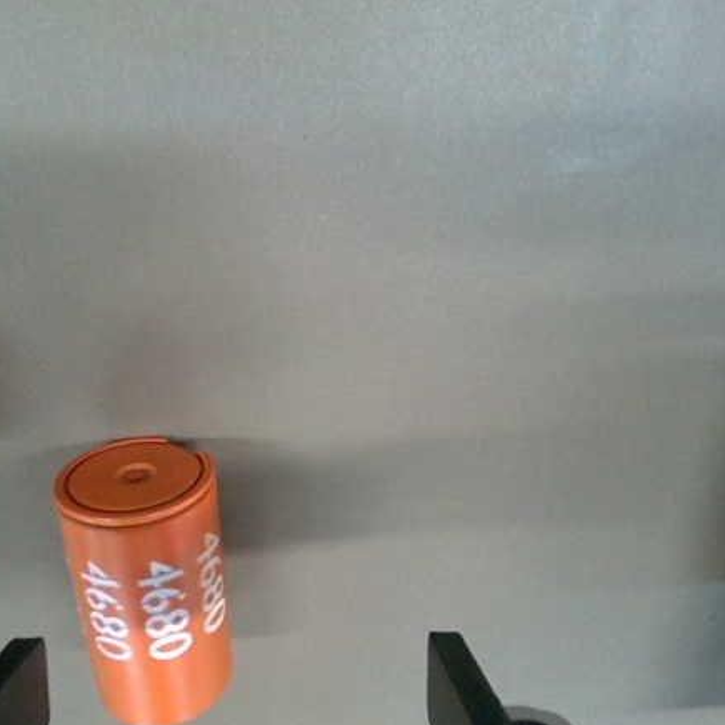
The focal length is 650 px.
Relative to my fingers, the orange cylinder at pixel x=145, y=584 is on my left.
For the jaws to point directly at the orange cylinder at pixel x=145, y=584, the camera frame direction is up.
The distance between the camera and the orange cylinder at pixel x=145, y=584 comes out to eighteen centimetres.
